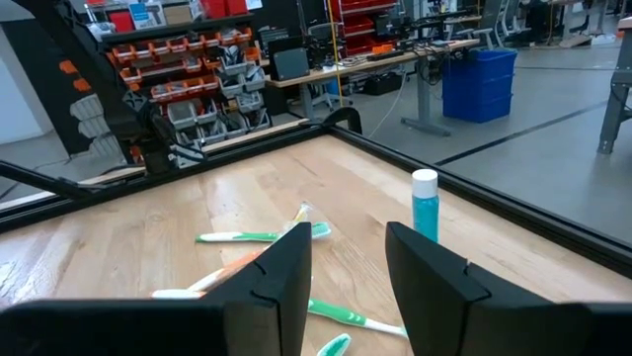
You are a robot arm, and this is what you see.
The blue bottle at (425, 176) lies roughly 21 cm from the fingertips.
The green-and-white toothbrush at (321, 231) lies roughly 27 cm from the fingertips.
